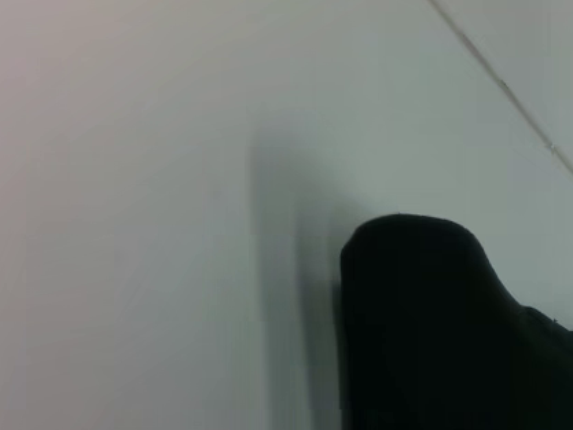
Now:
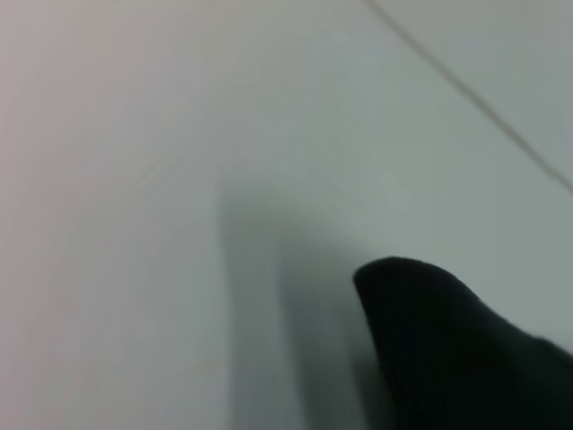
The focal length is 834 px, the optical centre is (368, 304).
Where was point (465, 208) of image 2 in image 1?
[449, 149]
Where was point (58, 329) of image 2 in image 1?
[6, 183]
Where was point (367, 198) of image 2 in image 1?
[351, 118]
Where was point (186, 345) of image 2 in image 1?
[147, 228]
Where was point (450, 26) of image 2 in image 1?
out of view
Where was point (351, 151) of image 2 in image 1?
[337, 67]
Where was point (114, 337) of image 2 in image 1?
[69, 204]
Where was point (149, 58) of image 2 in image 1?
out of view
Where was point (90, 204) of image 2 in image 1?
[51, 58]
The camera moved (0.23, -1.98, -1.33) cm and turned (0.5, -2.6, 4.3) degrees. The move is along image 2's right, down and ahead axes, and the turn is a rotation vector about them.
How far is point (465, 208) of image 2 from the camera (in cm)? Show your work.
Match in image 1: (449, 149)
Lens distortion: small
Corrected for the turn = (449, 149) rotated by (-0.5, 2.6, -4.3) degrees = (476, 149)
Parallax in y = 149 − 208 = -59 px
Pixels from centre = 149 − 304 = -155 px
Depth = (focal length × move down − pixels from centre × move ahead) / parallax = (834 × (-1.98) − (-155) × (-1.33)) / (-59) = (-1651.32 − 206.15) / (-59) = -1857.47 / (-59) = 31.5 cm
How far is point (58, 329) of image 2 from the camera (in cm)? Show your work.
Match in image 1: (6, 183)
Lens distortion: small
Corrected for the turn = (6, 183) rotated by (-0.5, 2.6, -4.3) degrees = (43, 218)
Parallax in y = 218 − 329 = -111 px
Pixels from centre = 218 − 304 = -86 px
Depth = (focal length × move down − pixels from centre × move ahead) / parallax = (834 × (-1.98) − (-86) × (-1.33)) / (-111) = (-1651.32 − 114.38) / (-111) = -1765.7 / (-111) = 15.9 cm
